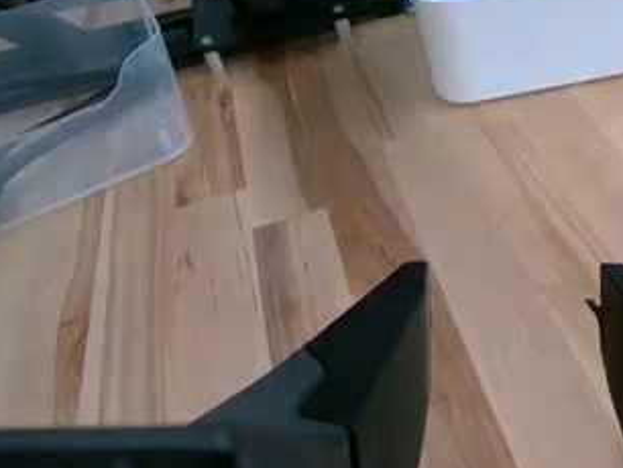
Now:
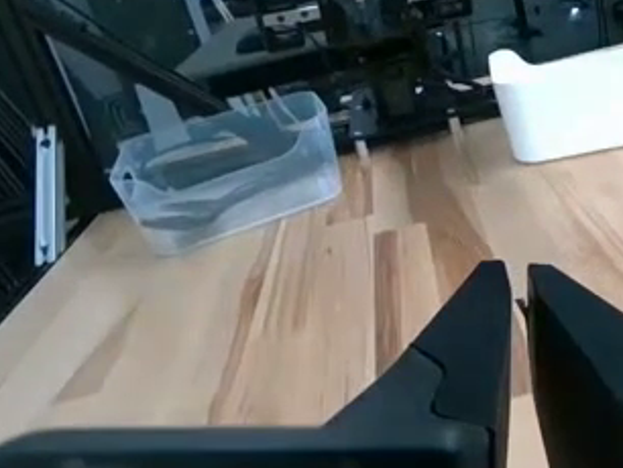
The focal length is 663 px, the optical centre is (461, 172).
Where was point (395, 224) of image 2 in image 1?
[283, 211]
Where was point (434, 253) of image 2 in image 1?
[349, 270]
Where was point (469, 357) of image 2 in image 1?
on the gripper
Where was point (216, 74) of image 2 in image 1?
out of view
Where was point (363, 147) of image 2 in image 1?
[216, 61]
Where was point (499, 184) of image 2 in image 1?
[423, 139]
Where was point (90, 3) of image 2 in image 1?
out of view
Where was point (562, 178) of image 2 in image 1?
[509, 134]
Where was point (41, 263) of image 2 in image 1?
out of view
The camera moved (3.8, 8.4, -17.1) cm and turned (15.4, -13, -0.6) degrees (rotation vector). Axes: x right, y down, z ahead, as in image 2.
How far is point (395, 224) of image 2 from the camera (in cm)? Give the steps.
Match in image 1: (283, 211)
Lens distortion: small
Corrected for the turn = (283, 211) rotated by (-15.4, 13, 0.6) degrees = (432, 392)
Parallax in y = 392 - 224 = 168 px
Pixels from centre = 392 - 172 = 220 px
Depth = (focal length · move down - pixels from centre · move ahead) / parallax = (663 · 8.4 - 220 · (-17.1)) / 168 = (5569.2 - (-3762)) / 168 = 9331.2 / 168 = 55.5 cm
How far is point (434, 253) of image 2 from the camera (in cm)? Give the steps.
Match in image 1: (349, 270)
Lens distortion: small
Corrected for the turn = (349, 270) rotated by (-15.4, 13, 0.6) degrees = (497, 462)
Parallax in y = 462 - 253 = 209 px
Pixels from centre = 462 - 172 = 290 px
Depth = (focal length · move down - pixels from centre · move ahead) / parallax = (663 · 8.4 - 290 · (-17.1)) / 209 = (5569.2 - (-4959)) / 209 = 10528.2 / 209 = 50.4 cm
